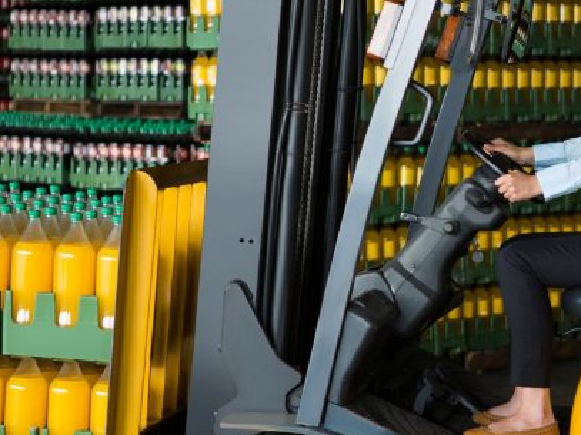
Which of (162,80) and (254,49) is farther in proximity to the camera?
(162,80)

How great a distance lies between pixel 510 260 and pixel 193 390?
1136mm

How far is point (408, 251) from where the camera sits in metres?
4.66

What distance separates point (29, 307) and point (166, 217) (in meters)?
0.59

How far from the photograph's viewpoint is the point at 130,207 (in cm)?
481

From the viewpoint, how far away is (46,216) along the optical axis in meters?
5.60

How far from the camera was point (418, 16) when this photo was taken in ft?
14.0

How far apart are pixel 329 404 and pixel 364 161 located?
2.55ft

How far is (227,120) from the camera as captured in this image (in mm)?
4752

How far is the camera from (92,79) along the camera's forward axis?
510 inches

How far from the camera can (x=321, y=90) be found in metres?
4.94

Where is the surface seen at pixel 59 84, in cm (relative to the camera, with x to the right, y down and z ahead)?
(-209, -120, 1308)

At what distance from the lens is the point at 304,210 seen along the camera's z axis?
4946 mm

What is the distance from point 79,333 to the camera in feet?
16.6

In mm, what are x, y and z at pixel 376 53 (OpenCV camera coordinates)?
(260, -500, 4322)

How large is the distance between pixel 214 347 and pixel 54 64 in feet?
28.6

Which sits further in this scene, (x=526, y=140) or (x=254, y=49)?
(x=526, y=140)

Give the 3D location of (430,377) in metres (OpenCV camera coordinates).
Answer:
(0.52, 0.60, 5.29)

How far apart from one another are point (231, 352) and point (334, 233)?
0.77 m

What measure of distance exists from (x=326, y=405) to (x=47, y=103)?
30.6ft

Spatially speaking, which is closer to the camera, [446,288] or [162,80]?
[446,288]
